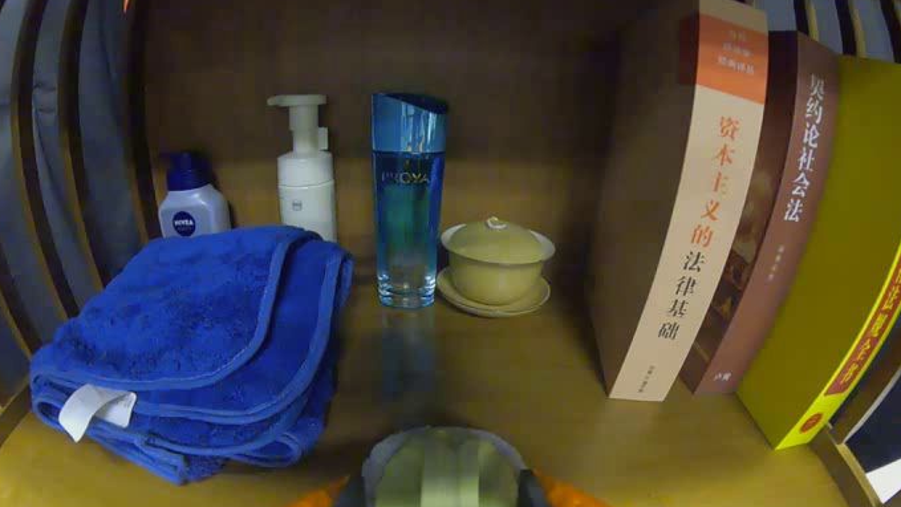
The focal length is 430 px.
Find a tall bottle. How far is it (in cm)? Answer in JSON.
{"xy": [409, 198], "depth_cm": 32.6}
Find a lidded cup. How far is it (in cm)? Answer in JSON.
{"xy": [495, 263], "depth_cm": 32.9}
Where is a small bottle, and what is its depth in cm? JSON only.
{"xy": [193, 205], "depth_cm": 34.5}
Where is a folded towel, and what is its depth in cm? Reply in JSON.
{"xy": [198, 349], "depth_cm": 20.4}
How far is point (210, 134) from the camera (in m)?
0.345
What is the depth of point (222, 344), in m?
0.207
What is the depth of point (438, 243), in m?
0.404
